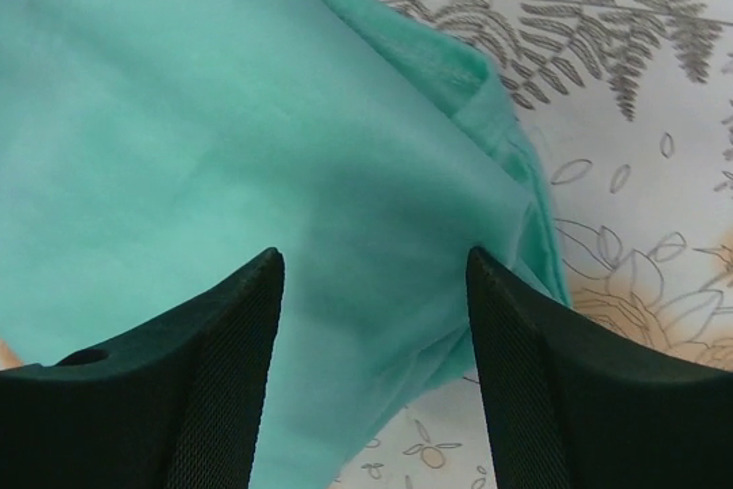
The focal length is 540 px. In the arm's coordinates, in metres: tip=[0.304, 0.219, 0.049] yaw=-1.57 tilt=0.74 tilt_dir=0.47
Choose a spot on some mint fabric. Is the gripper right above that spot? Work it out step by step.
Mint fabric: pixel (177, 98)
Spot straight below the gripper: (379, 255)
Offset right in the picture ≈ -0.065 m
Offset up in the picture ≈ 0.044 m
Picture right, in the arm's axes = (cos(yaw), sin(yaw)) = (cos(-1.57), sin(-1.57)) = (0.001, -1.000)
Picture up, in the arm's axes = (-sin(yaw), cos(yaw)) = (1.000, 0.001)
Move = offset right * picture right + offset up * picture up = -0.065 * (0.001, -1.000) + 0.044 * (1.000, 0.001) = (0.044, 0.065) m
Goal = tip + move = (0.304, 0.219) + (0.044, 0.065) = (0.348, 0.284) m
Distance to move = sqrt(0.044^2 + 0.065^2) = 0.078 m
Lined up (within 0.02 m)? 0.078 >= 0.02, so no
